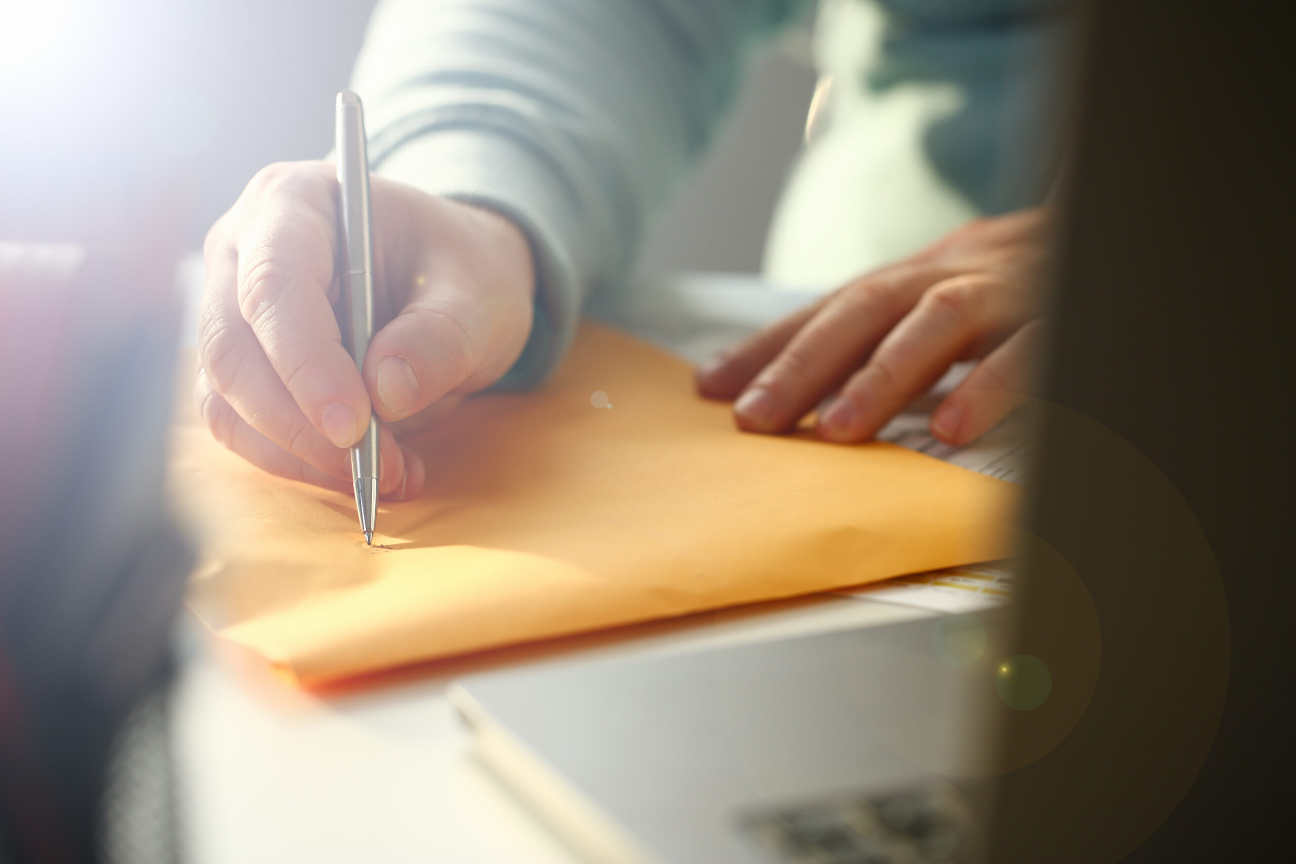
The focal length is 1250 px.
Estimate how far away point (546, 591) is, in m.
0.321
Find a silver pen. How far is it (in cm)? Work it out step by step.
Location: (359, 288)
Edge pixels: (348, 89), (371, 544)
Size in the image = √((371 − 348)² + (544 − 89)²) = 456 px
Physical size ≈ 13.3 cm
Depth = focal length × physical size / size in the image = 1250 × 13.3 / 456 = 36.5 cm
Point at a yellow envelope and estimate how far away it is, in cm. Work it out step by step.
Location: (567, 525)
Edge pixels: (204, 557), (1007, 486)
Size in the image = √((1007 − 204)² + (557 − 486)²) = 806 px
Physical size ≈ 23.3 cm
Depth = focal length × physical size / size in the image = 1250 × 23.3 / 806 = 36.1 cm
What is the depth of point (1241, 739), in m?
0.190
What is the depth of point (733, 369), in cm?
53.0
